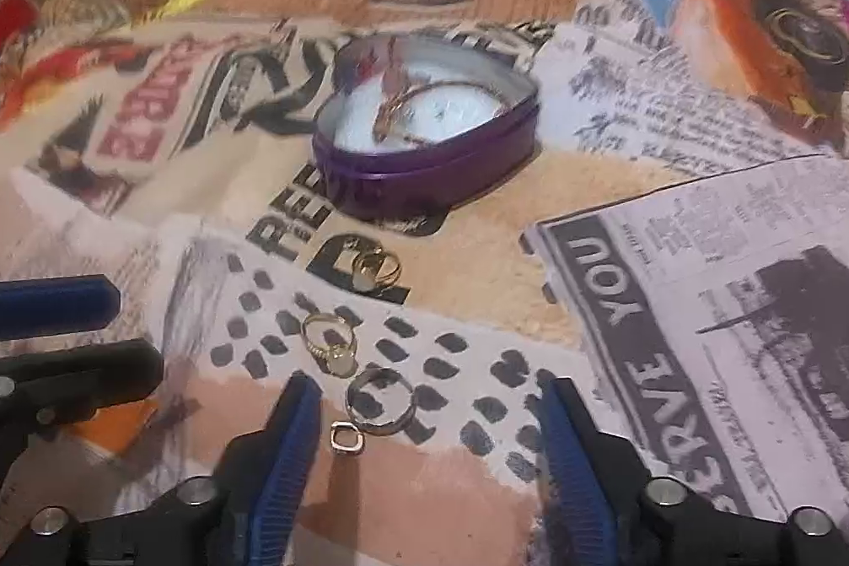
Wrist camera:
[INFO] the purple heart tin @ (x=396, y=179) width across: 94 millimetres
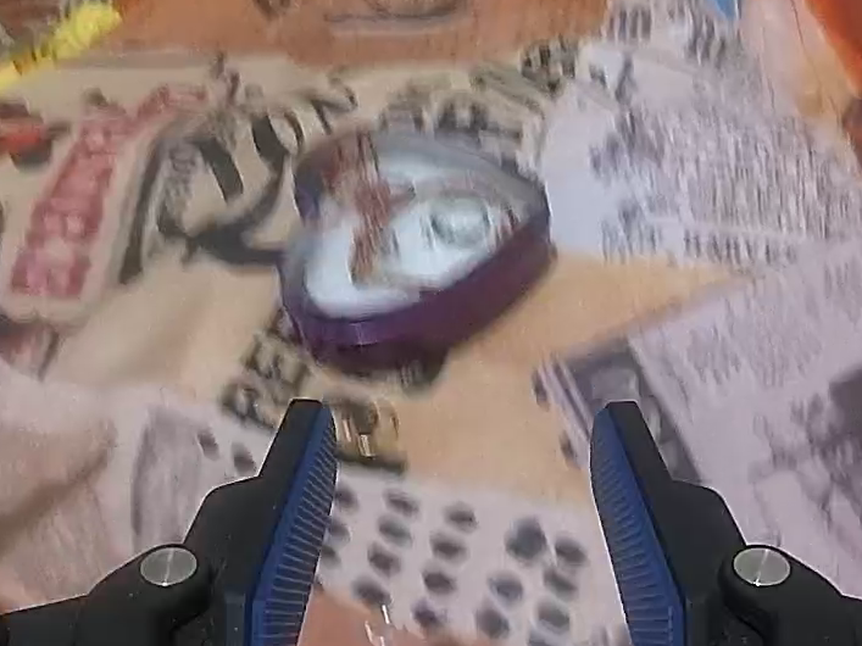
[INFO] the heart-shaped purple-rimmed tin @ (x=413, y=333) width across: 90 millimetres
